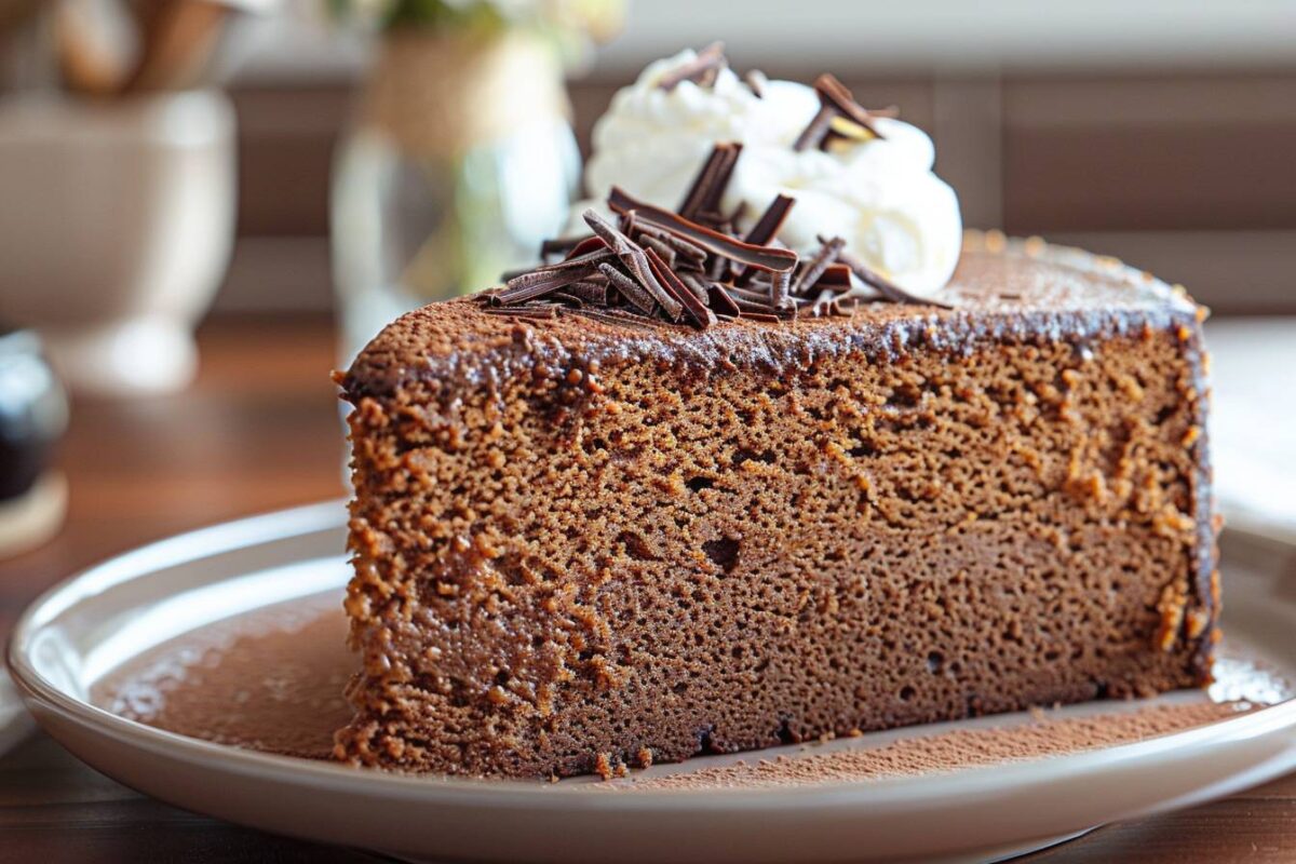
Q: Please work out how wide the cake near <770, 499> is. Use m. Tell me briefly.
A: The cake near <770, 499> is approximately 0.113 m in width.
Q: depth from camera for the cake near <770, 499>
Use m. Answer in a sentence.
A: Seen from the camera, the cake near <770, 499> lies at a depth of 0.300 m.
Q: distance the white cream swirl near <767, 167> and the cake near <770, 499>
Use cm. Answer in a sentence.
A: A straight line from the white cream swirl near <767, 167> to the cake near <770, 499> would be 5.3 cm long.
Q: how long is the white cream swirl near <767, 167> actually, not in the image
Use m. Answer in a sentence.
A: Along its longest axis, the white cream swirl near <767, 167> measures 0.054 m.
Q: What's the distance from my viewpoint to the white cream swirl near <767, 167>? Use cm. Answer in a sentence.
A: The distance between the lens and the white cream swirl near <767, 167> is 32.5 cm.
